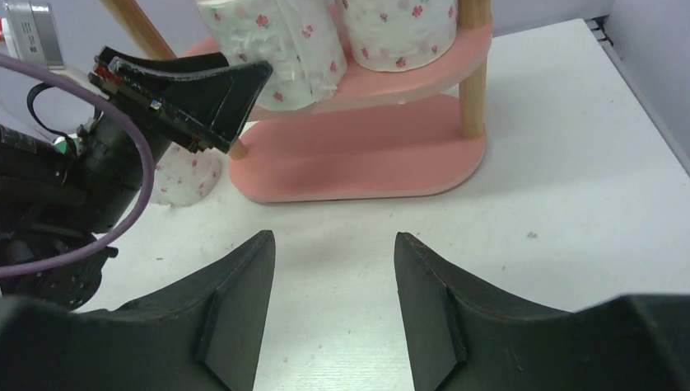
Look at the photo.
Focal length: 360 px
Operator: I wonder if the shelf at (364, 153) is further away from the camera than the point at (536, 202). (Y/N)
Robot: Y.
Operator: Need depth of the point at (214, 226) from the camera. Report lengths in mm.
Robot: 556 mm.
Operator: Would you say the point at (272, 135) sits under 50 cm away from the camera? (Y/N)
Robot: N.
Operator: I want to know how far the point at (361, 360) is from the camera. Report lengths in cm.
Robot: 39.2 cm.
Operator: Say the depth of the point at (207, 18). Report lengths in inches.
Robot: 11.3 in.
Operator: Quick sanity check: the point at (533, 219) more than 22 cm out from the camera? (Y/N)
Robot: Y.
